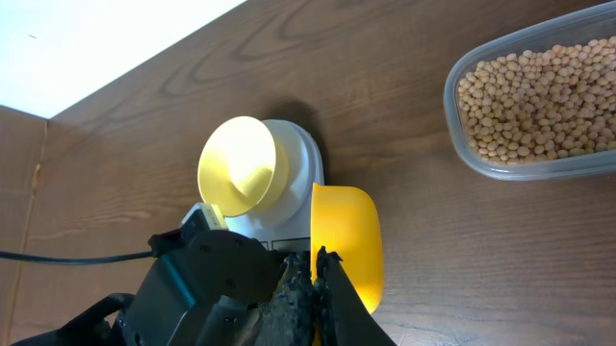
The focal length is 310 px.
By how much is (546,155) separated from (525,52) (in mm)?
91

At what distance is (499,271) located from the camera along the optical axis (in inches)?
11.10

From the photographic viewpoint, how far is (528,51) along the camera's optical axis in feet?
0.844

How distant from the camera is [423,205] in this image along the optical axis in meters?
0.328

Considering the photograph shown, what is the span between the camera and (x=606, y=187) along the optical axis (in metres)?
0.258

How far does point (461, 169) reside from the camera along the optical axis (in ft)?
1.038

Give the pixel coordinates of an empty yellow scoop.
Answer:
(347, 235)

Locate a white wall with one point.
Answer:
[96, 38]

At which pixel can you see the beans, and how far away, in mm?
(539, 106), 248 mm

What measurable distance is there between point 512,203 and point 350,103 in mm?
208

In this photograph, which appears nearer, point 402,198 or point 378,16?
point 402,198

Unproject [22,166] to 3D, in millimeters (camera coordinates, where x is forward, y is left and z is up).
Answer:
(821, 749, 12)

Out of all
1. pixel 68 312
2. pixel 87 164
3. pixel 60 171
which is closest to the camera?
pixel 68 312

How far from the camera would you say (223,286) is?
6.43 inches

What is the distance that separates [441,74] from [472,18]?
0.069 meters

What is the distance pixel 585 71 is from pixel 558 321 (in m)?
0.206

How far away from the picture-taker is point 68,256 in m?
0.672

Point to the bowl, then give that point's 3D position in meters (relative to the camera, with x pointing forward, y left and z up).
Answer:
(237,165), at (0.410, 0.088, 0.007)

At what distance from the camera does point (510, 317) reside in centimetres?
27.1

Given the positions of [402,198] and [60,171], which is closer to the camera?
[402,198]

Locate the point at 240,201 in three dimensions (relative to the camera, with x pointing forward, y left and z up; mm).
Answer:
(395, 82, -38)
